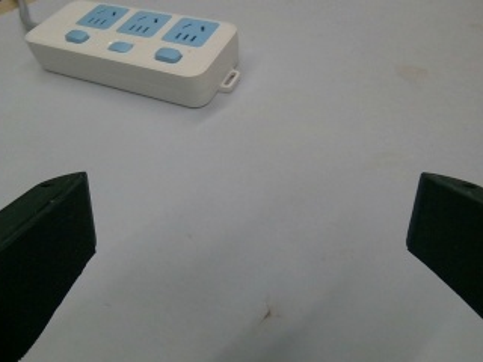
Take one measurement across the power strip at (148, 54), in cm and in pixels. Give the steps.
Real size ≈ 17.1 cm
Edges: (26, 35), (235, 68)
Size in the image = sqrt((235 - 26)^2 + (68 - 35)^2) = 212 px
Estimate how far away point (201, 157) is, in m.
0.207
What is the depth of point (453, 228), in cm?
7.9
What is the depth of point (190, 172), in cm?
20.1
